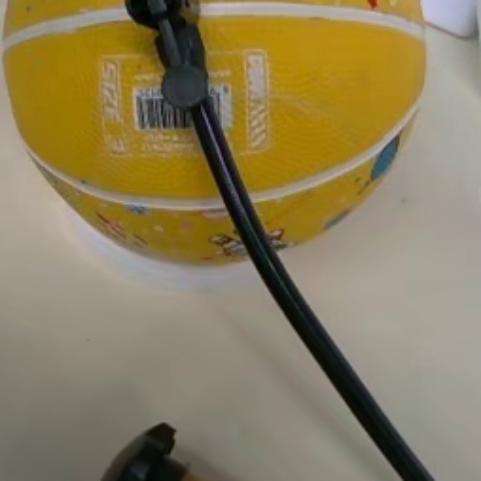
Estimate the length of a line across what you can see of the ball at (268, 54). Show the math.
Real size ≈ 15.3 cm
Opposite edges: (7, 75), (422, 42)
Size in the image = √((422 - 7)² + (75 - 42)²) = 416 px
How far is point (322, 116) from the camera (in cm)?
24.5
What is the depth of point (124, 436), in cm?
25.9
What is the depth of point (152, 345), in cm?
29.0
